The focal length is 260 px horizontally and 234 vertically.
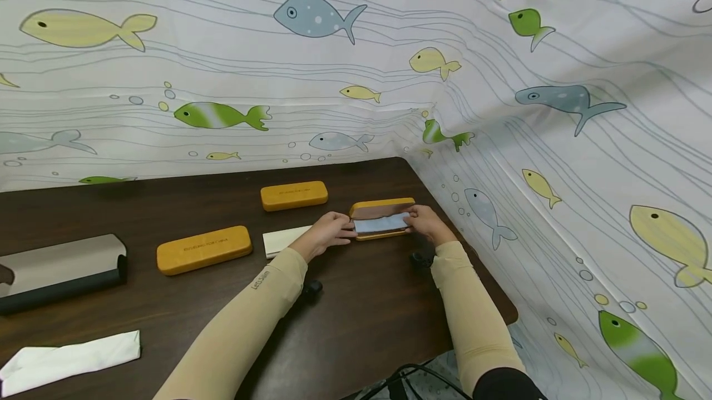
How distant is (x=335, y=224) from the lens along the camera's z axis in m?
0.516

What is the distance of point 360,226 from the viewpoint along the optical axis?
61.8cm

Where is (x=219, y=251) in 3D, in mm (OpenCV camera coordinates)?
(-277, 112, 505)

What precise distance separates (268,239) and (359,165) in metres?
0.428

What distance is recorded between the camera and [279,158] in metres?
0.660

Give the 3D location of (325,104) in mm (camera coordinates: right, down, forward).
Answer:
(-79, -234, 573)

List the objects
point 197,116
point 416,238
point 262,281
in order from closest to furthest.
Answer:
1. point 262,281
2. point 197,116
3. point 416,238

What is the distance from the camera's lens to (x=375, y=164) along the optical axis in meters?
0.868

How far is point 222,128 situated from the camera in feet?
1.775

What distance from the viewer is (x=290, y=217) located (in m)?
0.645

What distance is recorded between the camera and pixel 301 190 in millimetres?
648

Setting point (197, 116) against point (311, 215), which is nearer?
point (197, 116)

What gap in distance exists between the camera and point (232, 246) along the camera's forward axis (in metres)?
0.515

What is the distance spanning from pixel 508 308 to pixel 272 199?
60.3 centimetres

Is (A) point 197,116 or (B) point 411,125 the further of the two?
(B) point 411,125

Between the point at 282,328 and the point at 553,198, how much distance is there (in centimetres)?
54.7

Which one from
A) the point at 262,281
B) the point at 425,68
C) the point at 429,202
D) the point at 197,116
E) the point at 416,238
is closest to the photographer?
the point at 262,281

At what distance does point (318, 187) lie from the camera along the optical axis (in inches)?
26.07

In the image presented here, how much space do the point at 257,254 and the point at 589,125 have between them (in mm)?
645

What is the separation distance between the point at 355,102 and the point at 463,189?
354mm

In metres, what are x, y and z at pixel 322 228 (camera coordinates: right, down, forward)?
(-0.074, 0.062, 0.493)

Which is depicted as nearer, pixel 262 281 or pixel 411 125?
pixel 262 281

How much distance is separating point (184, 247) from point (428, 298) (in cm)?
51.0
